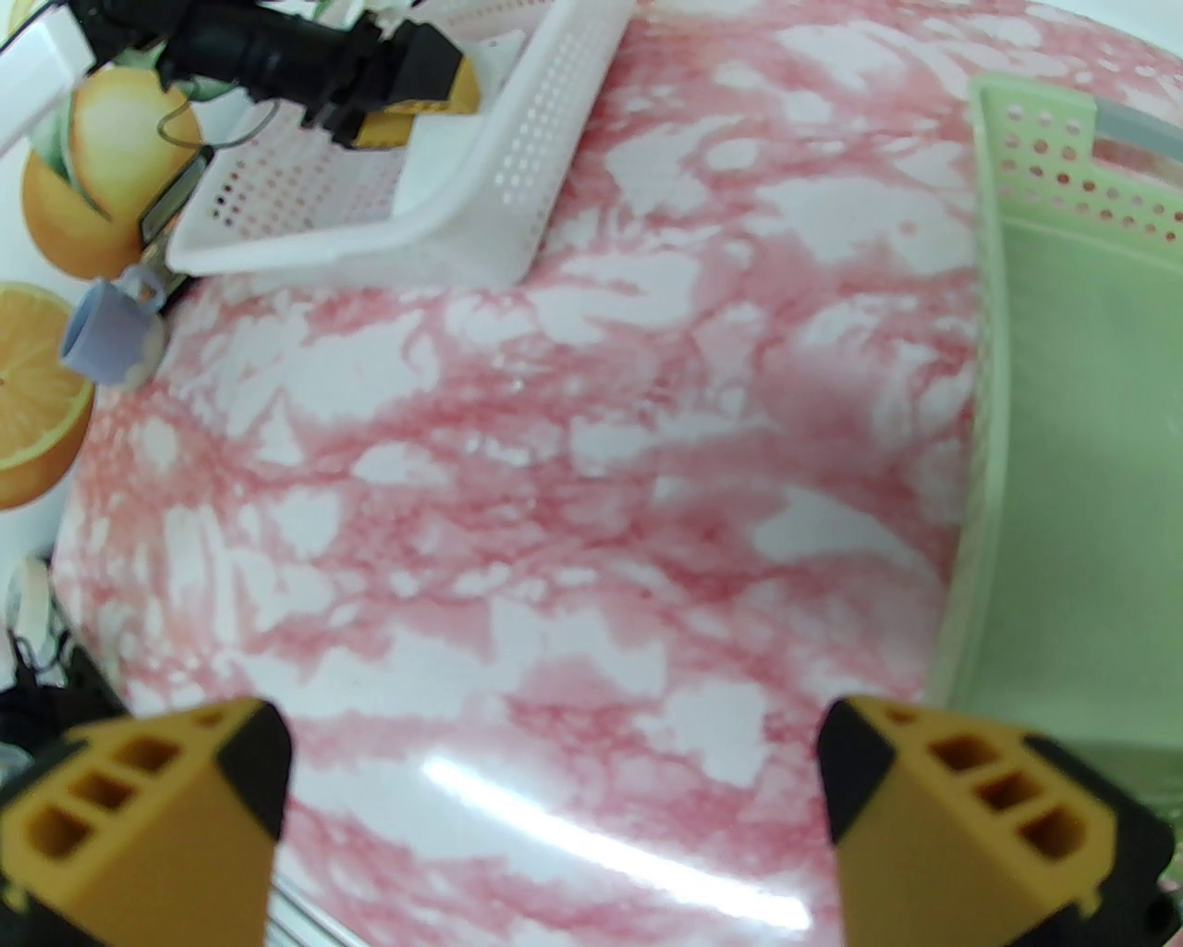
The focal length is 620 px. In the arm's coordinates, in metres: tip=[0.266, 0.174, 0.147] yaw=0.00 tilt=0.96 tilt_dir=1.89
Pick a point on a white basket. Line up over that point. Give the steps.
White basket: pixel (289, 208)
Spot straight below the gripper: (719, 717)
Error right in the picture ≈ -0.245 m
Error up in the picture ≈ 0.316 m
Picture right, in the arm's axes = (cos(yaw), sin(yaw)) = (cos(0.00), sin(0.00)) = (1.000, 0.000)
Picture up, in the arm's axes = (-sin(yaw), cos(yaw)) = (0.000, 1.000)
Move = error right × picture right + error up × picture up = -0.245 × (1.000, 0.000) + 0.316 × (0.000, 1.000) = (-0.245, 0.316) m
Target = tip + move = (0.266, 0.174) + (-0.245, 0.316) = (0.021, 0.490) m
Length of the move = √((-0.245)² + 0.316²) = 0.400 m
Already lined up (within 0.02 m)? 0.400 ≥ 0.02, so no
